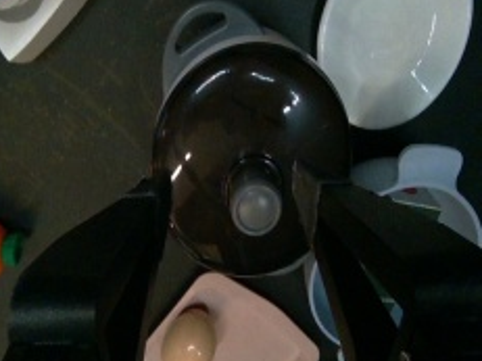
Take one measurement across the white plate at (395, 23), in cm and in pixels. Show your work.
Physical size: about 9.6 cm
Edge pixels: (326, 4), (462, 49)
Size in the image = sqrt((462 - 326)^2 + (49 - 4)^2) = 143 px
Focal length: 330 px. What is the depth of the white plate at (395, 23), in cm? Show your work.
Depth = focal length * physical size / size in the image = 330 * 9.6 / 143 = 22.2 cm
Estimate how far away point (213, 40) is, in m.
0.173
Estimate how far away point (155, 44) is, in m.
0.223
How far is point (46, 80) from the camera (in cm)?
23.0
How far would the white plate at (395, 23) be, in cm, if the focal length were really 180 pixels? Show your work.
Depth = focal length * physical size / size in the image = 180 * 9.6 / 143 = 12.1 cm
